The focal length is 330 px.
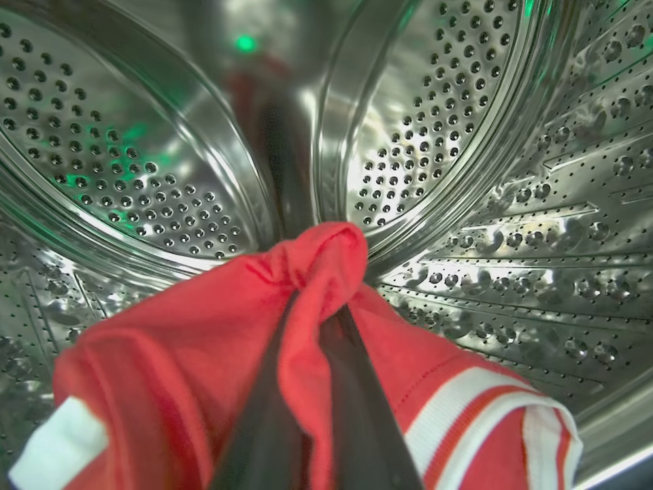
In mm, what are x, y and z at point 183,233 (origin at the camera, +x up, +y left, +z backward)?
(13, 156, -362)

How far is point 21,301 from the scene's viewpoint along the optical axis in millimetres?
248

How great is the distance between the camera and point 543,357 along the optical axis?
244mm

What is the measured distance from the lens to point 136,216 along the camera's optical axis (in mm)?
344

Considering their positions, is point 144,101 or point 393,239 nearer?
point 144,101

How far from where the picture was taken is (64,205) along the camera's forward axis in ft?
1.04

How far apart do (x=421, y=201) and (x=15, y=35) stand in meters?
0.39

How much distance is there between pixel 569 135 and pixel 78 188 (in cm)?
44.9

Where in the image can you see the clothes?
[183,367]

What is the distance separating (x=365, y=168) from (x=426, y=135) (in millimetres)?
69

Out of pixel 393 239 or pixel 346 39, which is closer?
pixel 346 39

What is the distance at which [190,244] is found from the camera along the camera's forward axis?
36.9cm

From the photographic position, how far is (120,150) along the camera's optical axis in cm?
30.7

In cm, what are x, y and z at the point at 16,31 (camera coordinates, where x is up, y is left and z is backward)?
(16.0, 23.3, -22.9)

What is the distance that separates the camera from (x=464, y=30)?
28.0cm

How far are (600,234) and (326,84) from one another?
237 mm

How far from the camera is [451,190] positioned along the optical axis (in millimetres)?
364

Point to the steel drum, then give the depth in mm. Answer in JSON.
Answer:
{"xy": [94, 171], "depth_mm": 313}
